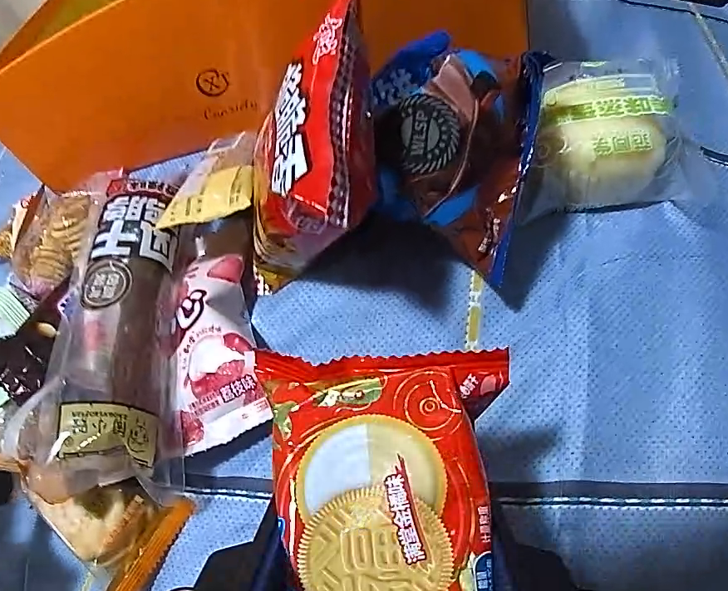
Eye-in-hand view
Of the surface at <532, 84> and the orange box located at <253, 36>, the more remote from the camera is the orange box located at <253, 36>.
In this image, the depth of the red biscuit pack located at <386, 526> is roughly 91 mm.
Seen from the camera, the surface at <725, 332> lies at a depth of 165 mm.
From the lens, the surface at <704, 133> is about 217 mm away.
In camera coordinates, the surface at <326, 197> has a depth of 143 mm.
